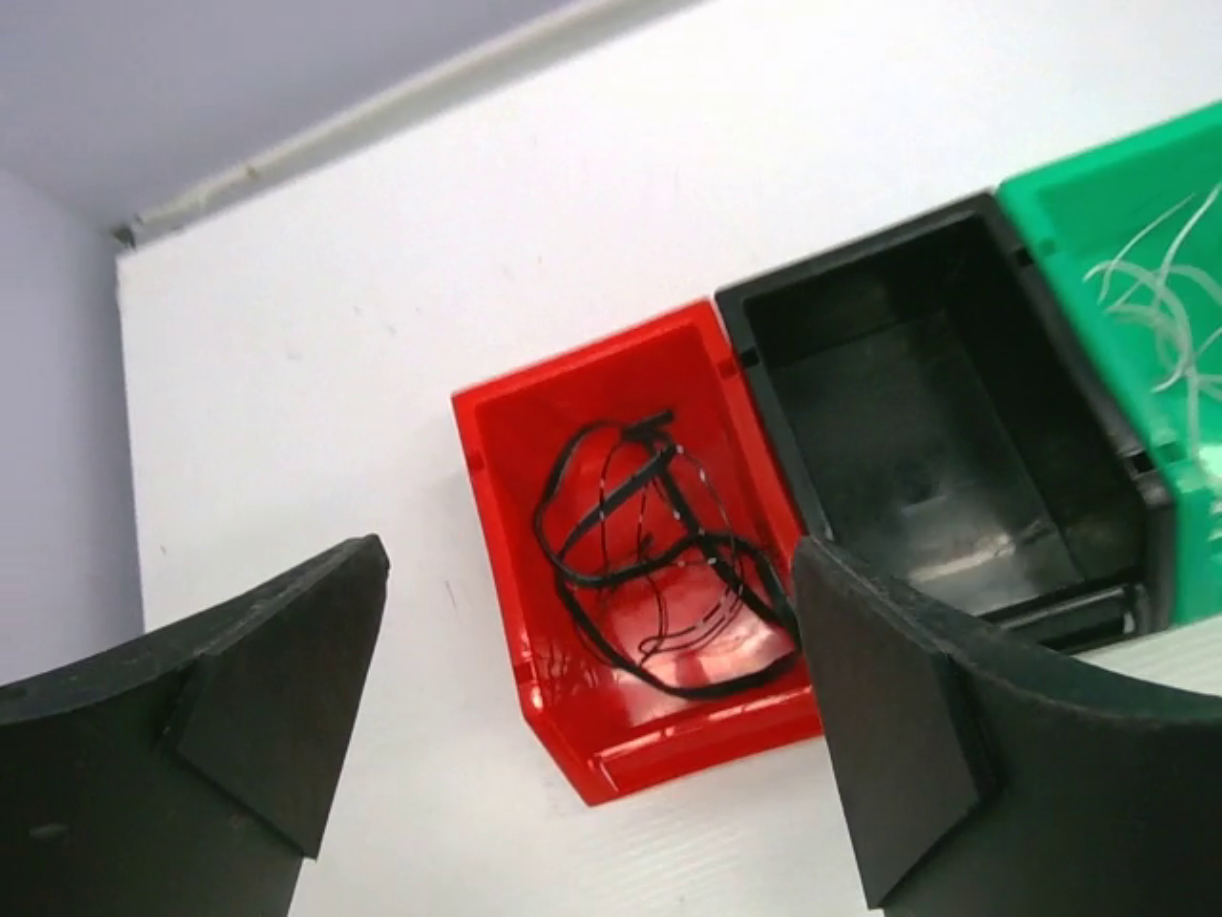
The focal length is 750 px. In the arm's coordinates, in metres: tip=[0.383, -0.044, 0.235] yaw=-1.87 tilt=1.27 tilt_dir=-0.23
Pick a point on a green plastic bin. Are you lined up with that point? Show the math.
Green plastic bin: pixel (1121, 214)
Where the gripper would land if lowered straight down: (713, 668)
Offset right in the picture ≈ 0.190 m
Offset up in the picture ≈ 0.175 m
Picture right, in the arm's axes = (cos(yaw), sin(yaw)) = (cos(-1.87), sin(-1.87)) = (-0.295, -0.956)
Picture up, in the arm's axes = (-sin(yaw), cos(yaw)) = (0.956, -0.295)
Move = offset right × picture right + offset up × picture up = 0.190 × (-0.295, -0.956) + 0.175 × (0.956, -0.295) = (0.111, -0.233) m
Goal = tip + move = (0.383, -0.044) + (0.111, -0.233) = (0.494, -0.277) m
Length of the move = √(0.111² + (-0.233)²) = 0.258 m
Lined up (within 0.02 m)? 0.258 ≥ 0.02, so no
